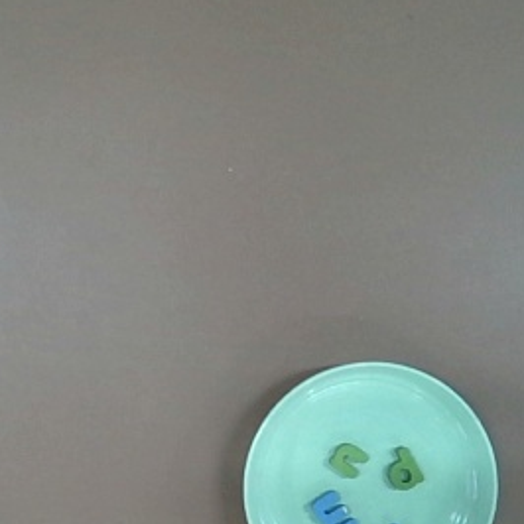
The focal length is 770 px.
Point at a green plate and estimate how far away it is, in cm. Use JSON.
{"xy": [375, 404], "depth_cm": 61.5}
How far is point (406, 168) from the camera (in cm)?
61.3
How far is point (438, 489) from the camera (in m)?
0.617
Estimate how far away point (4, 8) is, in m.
0.613
